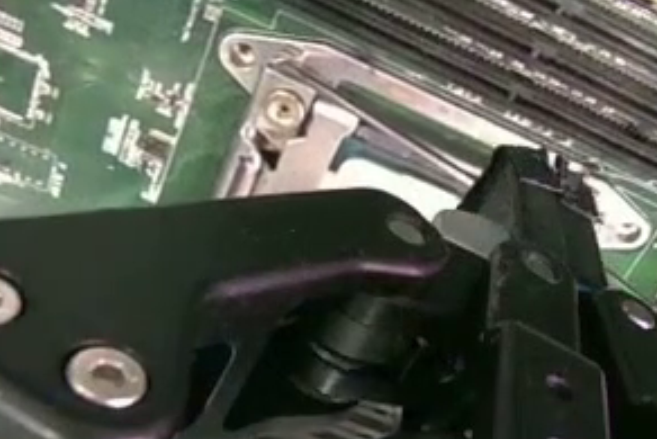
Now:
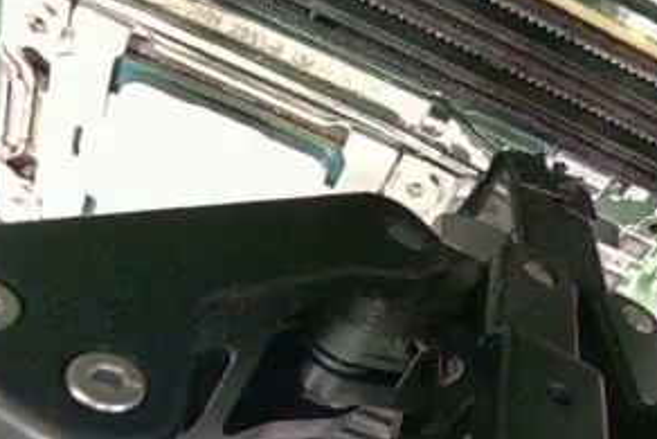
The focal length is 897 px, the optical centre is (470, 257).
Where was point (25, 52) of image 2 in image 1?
[257, 138]
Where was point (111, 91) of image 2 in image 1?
[330, 168]
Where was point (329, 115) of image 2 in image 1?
hidden
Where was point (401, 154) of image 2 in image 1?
hidden
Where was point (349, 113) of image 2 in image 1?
hidden
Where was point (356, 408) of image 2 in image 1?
on the gripper
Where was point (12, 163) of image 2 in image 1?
hidden
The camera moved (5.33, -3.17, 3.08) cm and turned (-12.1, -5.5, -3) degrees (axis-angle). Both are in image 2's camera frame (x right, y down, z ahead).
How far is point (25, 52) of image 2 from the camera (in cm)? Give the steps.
Same point in image 1: (257, 138)
Lens distortion: small
Corrected for the turn = (257, 138) rotated by (12.1, 5.5, 3) degrees = (349, -69)
Disparity in x = 349 - 25 = 324 px
Pixels from centre = 349 - 470 = -121 px
Depth = (focal length * move right - pixels from centre * move ahead) / disparity = (897 * 5.33 - (-121) * 3.08) / 324 = (4781.01 - (-372.68)) / 324 = 5153.69 / 324 = 15.9 cm
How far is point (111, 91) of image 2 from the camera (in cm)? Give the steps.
Same point in image 1: (330, 168)
Lens distortion: small
Corrected for the turn = (330, 168) rotated by (12.1, 5.5, 3) degrees = (423, -34)
Disparity in x = 423 - 111 = 312 px
Pixels from centre = 423 - 470 = -47 px
Depth = (focal length * move right - pixels from centre * move ahead) / disparity = (897 * 5.33 - (-47) * 3.08) / 312 = (4781.01 - (-144.76)) / 312 = 4925.77 / 312 = 15.8 cm
